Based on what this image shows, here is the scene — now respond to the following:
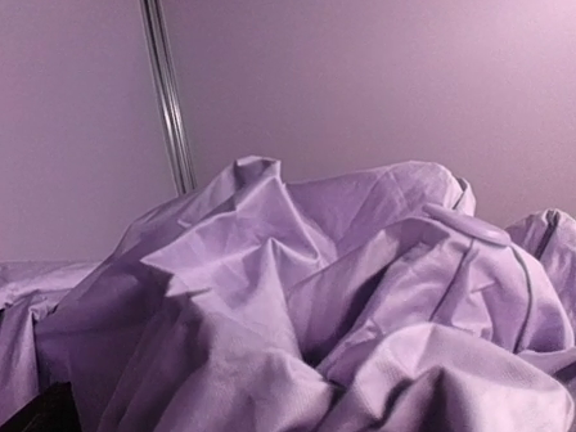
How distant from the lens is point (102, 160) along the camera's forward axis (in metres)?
0.718

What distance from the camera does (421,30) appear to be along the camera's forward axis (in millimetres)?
656

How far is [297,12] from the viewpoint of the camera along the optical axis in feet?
2.386

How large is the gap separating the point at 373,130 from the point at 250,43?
27.3cm

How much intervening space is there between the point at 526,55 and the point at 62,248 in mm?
765

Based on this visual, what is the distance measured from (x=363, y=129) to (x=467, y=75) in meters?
0.193

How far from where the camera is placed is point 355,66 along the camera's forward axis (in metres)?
0.714

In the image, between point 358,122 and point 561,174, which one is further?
point 358,122

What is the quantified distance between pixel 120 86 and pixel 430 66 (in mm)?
545

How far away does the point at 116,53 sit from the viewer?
76.4 centimetres

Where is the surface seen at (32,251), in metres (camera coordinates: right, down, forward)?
(-0.363, 0.056, 0.579)

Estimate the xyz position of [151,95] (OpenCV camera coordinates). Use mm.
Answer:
(-269, -236, 847)

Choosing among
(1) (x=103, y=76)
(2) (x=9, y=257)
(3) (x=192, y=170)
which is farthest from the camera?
(3) (x=192, y=170)

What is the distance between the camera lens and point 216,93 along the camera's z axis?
0.828 meters

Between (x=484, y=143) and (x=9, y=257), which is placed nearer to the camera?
(x=9, y=257)

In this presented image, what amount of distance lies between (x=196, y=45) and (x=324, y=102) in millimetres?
284

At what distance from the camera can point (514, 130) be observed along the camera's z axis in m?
0.637

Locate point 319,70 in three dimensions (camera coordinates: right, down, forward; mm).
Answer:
(55, -245, 738)

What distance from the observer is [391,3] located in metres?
0.664

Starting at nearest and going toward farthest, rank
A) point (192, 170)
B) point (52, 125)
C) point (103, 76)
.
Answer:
point (52, 125)
point (103, 76)
point (192, 170)

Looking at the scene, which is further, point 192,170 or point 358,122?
point 192,170

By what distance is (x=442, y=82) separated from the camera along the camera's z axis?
66.5 centimetres

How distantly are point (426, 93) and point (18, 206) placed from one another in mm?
636
